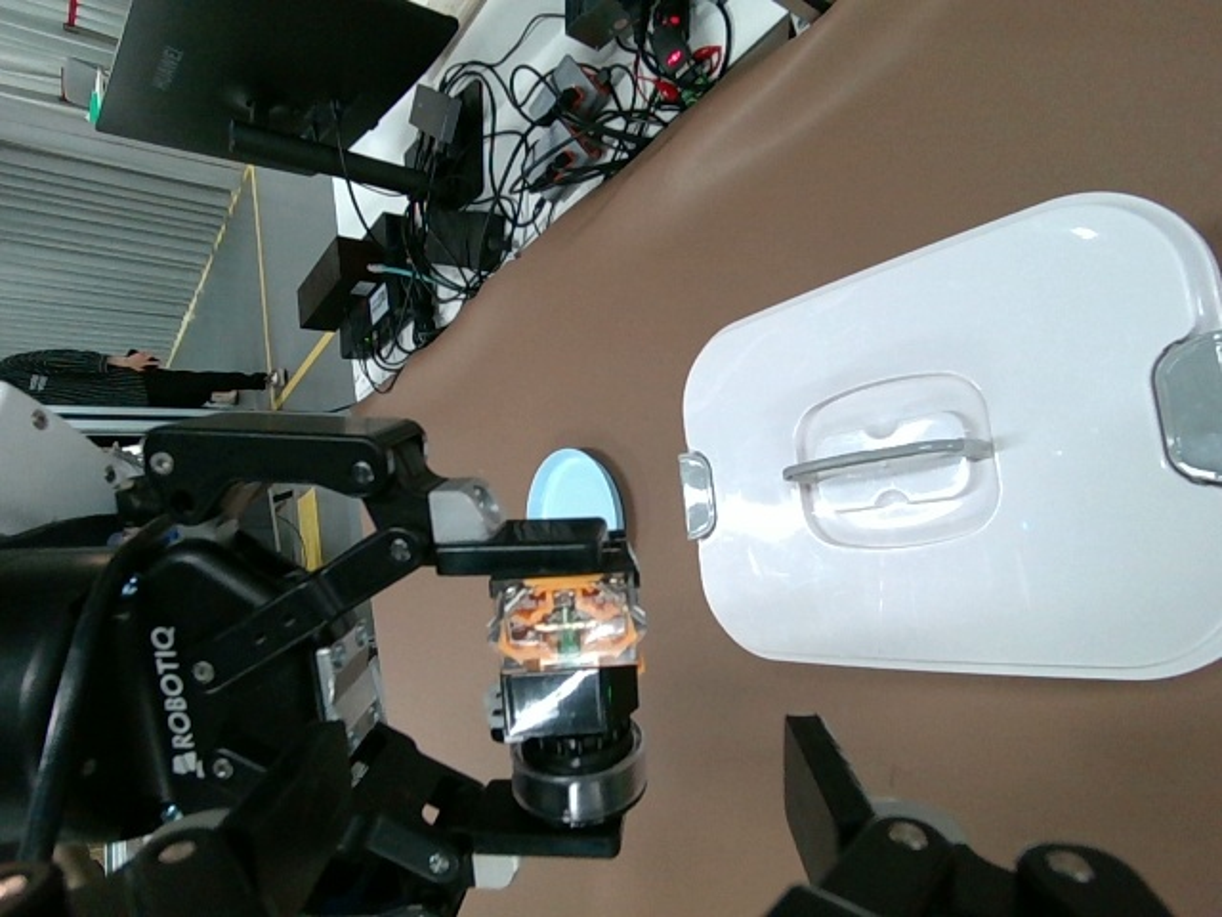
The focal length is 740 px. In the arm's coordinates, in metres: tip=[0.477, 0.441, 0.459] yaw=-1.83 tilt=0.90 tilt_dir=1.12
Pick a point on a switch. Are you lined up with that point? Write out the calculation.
Switch: pixel (568, 669)
Going straight down, the gripper lands at: (611, 718)
Offset right in the image ≈ -0.006 m
Offset up in the image ≈ 0.011 m
Image right, in the arm's axes = (cos(yaw), sin(yaw)) = (cos(-1.83), sin(-1.83)) = (-0.256, -0.967)
Image up, in the arm's axes = (-sin(yaw), cos(yaw)) = (0.967, -0.256)
Move = offset right × image right + offset up × image up = -0.006 × (-0.256, -0.967) + 0.011 × (0.967, -0.256) = (0.012, 0.003) m
New position = tip + move = (0.477, 0.441) + (0.012, 0.003) = (0.489, 0.444) m
Length of the move = √(0.012² + 0.003²) = 0.012 m
Lined up (within 0.02 m)? 0.012 < 0.02, so yes
